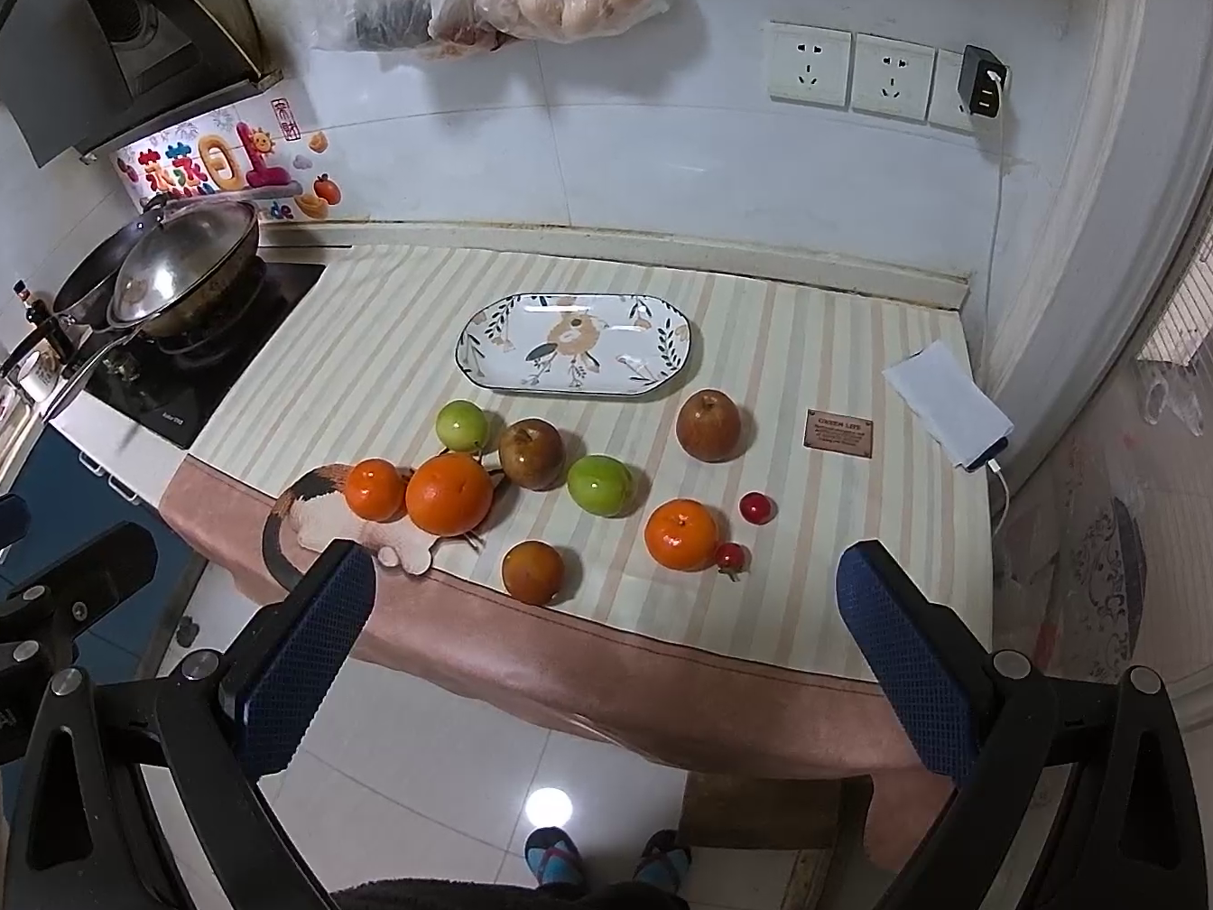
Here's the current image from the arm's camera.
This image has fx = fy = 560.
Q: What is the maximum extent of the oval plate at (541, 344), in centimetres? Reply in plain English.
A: The true length of the oval plate at (541, 344), not its pixel size, is 27.7cm.
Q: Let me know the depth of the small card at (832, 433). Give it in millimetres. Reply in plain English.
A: The small card at (832, 433) appears at a camera distance of 549mm.
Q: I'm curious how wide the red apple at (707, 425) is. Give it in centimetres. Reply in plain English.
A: Side to side, the width of the red apple at (707, 425) is about 6.1cm.
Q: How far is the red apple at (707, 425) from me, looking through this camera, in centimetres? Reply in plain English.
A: Seen from the camera, the red apple at (707, 425) lies at a depth of 51.3cm.
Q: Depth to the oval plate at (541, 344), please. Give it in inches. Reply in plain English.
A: The oval plate at (541, 344) lies at roughly 26.5in from the camera.
